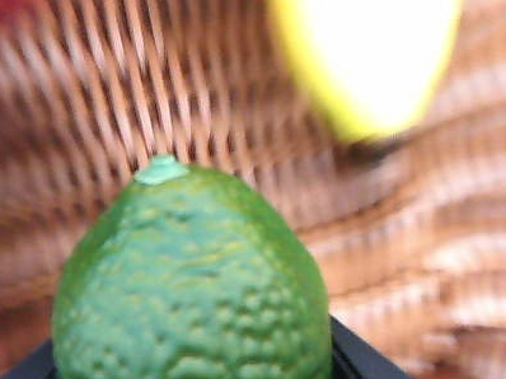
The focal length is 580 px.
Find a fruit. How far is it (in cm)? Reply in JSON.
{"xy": [191, 335], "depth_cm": 8.1}
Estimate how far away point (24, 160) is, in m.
0.159
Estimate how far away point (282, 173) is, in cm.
16.3
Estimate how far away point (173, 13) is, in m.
0.157
